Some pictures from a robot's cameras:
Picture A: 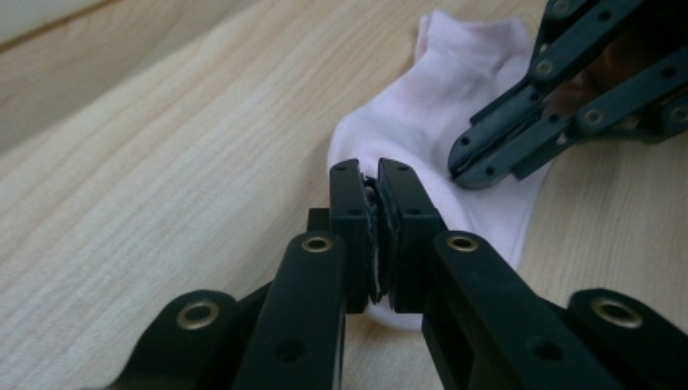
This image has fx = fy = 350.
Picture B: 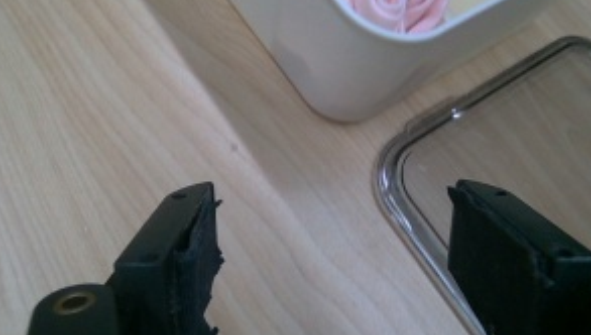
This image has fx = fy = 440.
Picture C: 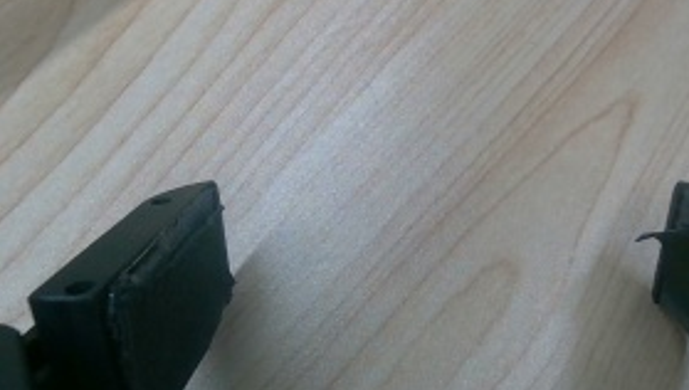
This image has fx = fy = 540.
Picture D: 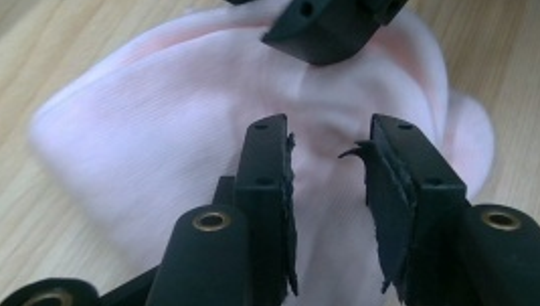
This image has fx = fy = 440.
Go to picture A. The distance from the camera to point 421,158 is 136 mm.
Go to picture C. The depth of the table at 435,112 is 118 mm.
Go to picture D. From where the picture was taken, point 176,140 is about 103 mm away.
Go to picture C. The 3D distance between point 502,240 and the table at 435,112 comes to 33 mm.
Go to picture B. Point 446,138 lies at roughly 238 mm from the camera.
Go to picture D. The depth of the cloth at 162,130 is 104 mm.
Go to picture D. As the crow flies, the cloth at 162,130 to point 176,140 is 4 mm.
